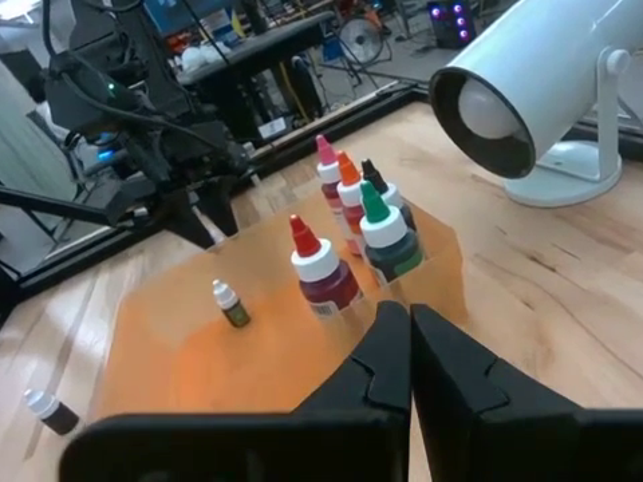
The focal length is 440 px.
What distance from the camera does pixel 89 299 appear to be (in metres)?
0.616

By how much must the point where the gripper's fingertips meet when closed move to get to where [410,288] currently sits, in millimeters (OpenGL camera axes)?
(35, -11, -164)

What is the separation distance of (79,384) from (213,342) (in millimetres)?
151

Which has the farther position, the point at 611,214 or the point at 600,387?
the point at 611,214

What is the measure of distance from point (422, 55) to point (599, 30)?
186.66 inches

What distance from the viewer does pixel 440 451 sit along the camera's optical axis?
0.244 ft

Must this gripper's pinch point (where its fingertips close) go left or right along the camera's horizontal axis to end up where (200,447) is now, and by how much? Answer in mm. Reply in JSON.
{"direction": "left", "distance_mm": 32}

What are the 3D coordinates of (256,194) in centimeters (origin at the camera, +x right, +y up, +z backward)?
(-9.8, 7.1, -68.4)

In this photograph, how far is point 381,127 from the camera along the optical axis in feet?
2.344

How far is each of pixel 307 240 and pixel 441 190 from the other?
0.250 m

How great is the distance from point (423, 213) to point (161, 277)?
24.7 cm

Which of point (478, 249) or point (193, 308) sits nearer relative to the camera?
point (478, 249)

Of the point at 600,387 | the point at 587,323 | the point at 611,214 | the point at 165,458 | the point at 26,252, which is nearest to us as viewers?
the point at 165,458

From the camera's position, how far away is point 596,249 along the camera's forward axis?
0.302m

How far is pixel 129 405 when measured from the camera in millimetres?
306

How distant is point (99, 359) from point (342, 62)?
5.030 meters

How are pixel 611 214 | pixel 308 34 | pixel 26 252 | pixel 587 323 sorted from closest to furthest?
pixel 587 323
pixel 611 214
pixel 308 34
pixel 26 252

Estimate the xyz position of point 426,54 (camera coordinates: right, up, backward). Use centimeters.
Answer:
(112.7, 199.6, -454.2)

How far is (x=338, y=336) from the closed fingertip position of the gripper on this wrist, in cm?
16.9

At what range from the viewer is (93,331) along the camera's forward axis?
0.533 m

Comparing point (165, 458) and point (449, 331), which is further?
point (449, 331)

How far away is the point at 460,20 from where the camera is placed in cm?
410.9

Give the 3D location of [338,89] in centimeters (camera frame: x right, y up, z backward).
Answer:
(18.6, 160.0, -457.9)

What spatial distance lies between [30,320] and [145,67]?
1.267 feet

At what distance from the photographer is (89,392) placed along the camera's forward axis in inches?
16.93

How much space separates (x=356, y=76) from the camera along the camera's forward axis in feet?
15.635

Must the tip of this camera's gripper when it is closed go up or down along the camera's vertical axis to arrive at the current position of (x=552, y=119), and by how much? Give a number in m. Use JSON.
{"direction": "up", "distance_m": 0.107}
